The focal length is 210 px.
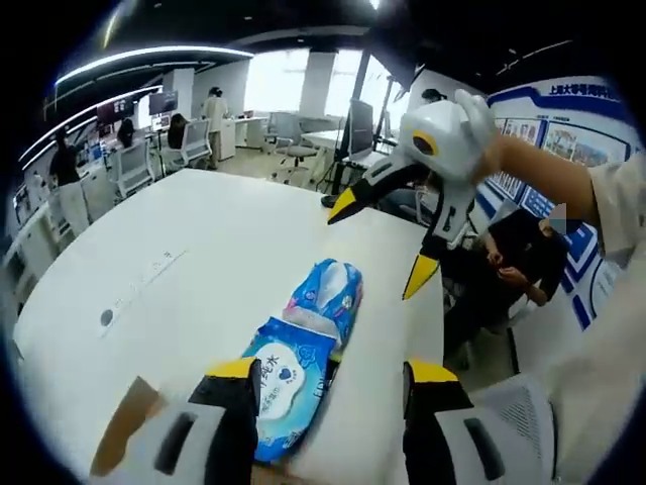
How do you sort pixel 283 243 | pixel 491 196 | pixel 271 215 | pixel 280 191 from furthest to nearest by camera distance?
pixel 491 196, pixel 280 191, pixel 271 215, pixel 283 243

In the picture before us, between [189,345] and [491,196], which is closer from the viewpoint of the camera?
[189,345]

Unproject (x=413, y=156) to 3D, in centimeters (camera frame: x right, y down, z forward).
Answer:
(8.3, -11.1, 18.9)

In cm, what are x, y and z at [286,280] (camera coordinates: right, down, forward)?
(-8.7, 3.2, 39.0)

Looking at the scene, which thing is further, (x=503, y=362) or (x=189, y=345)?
(x=503, y=362)

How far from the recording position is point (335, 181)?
85.4 cm

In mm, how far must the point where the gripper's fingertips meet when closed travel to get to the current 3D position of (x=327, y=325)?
162

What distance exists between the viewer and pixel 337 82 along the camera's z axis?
3023 millimetres

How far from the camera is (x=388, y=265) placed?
0.472 meters

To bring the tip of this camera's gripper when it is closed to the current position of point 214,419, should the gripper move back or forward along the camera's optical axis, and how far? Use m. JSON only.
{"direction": "back", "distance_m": 0.072}

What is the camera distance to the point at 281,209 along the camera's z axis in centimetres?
58.2

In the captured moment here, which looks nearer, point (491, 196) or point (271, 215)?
point (271, 215)

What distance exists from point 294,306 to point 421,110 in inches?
11.14

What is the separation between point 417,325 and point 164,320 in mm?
449

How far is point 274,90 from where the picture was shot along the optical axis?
3259 millimetres

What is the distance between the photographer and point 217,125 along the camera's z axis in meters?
2.302

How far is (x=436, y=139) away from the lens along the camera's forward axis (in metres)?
0.133

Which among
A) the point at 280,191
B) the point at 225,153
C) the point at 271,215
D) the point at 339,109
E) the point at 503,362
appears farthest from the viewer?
the point at 339,109

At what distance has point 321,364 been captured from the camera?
23.2 centimetres

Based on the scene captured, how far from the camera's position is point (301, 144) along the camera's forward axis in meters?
2.670

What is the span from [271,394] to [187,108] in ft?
19.618

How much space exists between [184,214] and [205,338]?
425mm

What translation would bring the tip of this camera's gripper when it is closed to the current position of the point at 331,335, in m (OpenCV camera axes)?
(0.001, 0.044, 0.143)

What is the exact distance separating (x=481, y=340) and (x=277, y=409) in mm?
1618

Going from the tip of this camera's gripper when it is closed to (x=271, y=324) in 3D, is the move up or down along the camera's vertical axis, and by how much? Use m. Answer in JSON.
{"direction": "down", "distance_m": 0.032}

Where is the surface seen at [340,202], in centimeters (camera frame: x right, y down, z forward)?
(0.9, -7.0, 23.9)

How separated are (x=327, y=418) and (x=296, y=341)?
0.373 feet
